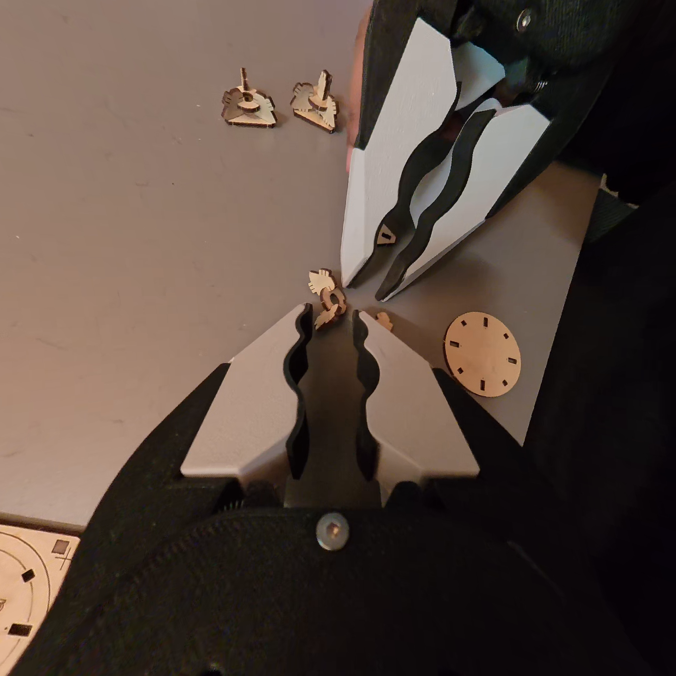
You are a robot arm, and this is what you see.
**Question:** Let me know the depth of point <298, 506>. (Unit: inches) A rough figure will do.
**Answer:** 5

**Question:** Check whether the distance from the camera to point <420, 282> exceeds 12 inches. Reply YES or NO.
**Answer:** NO

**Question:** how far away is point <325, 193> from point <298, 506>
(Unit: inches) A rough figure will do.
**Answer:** 7

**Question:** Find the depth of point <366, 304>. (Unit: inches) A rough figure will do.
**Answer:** 7

